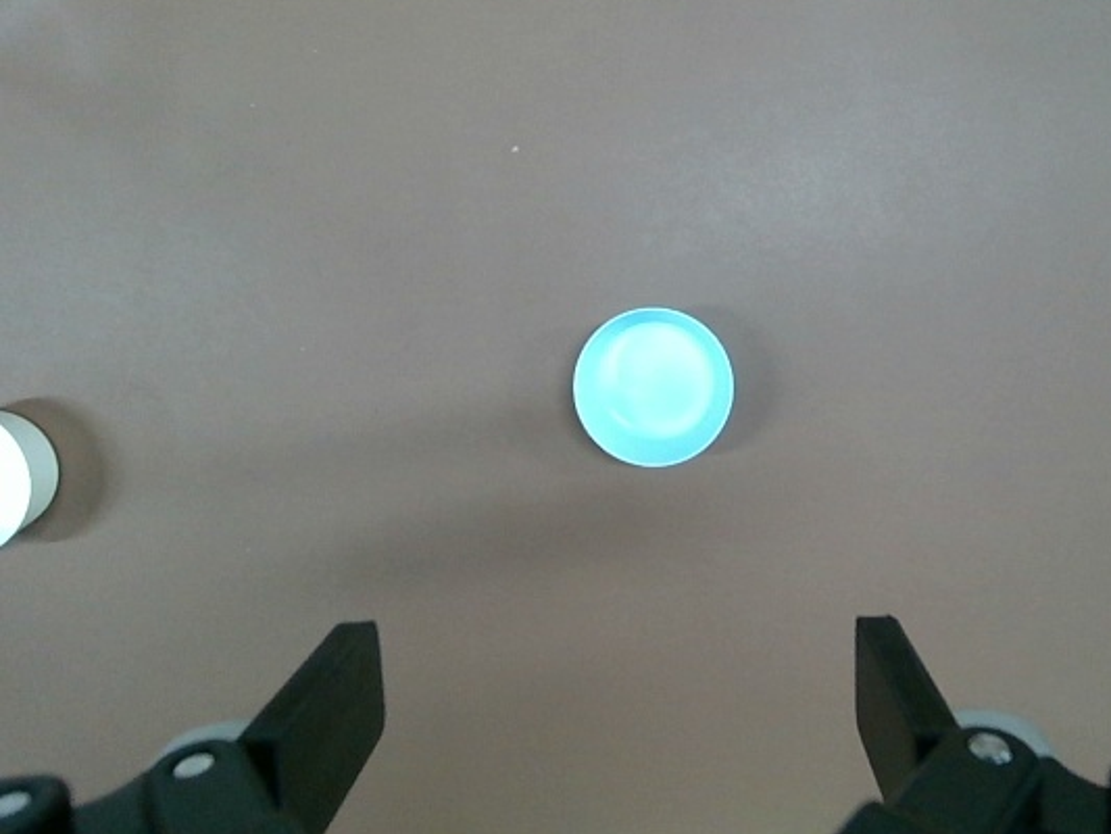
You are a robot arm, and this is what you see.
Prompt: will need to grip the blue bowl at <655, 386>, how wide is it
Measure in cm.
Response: 12.4 centimetres

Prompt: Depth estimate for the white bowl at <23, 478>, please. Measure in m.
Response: 0.618 metres

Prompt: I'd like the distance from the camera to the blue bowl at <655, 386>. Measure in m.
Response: 0.644 metres

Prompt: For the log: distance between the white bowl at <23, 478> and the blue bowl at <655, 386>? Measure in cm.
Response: 49.4 centimetres

